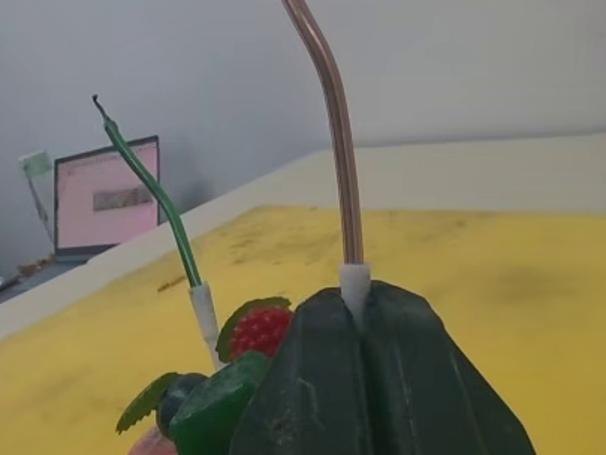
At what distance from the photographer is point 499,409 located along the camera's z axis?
6.7 centimetres

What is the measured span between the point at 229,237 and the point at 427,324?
0.455 metres

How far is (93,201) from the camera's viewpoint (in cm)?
126.1

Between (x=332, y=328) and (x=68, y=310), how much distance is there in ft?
1.422

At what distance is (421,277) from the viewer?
1.120 ft

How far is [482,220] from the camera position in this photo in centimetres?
40.0

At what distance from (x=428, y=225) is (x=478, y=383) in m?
0.357

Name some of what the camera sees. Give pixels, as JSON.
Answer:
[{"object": "pink candle", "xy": [320, 65]}]

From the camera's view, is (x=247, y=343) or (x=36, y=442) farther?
(x=36, y=442)

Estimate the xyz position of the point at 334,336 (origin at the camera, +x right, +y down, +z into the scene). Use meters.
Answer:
(0.004, 0.015, 0.078)

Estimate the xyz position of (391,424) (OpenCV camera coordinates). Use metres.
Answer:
(0.010, 0.022, 0.065)

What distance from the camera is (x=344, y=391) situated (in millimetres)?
68

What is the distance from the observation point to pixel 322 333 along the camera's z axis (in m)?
0.078

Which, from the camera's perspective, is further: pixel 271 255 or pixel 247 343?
pixel 271 255

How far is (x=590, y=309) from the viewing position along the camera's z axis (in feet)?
0.856

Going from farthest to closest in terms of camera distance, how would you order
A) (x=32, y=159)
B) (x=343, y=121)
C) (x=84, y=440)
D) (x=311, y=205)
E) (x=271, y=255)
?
(x=32, y=159) → (x=311, y=205) → (x=271, y=255) → (x=84, y=440) → (x=343, y=121)

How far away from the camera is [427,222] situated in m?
0.428

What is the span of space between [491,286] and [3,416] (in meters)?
0.273
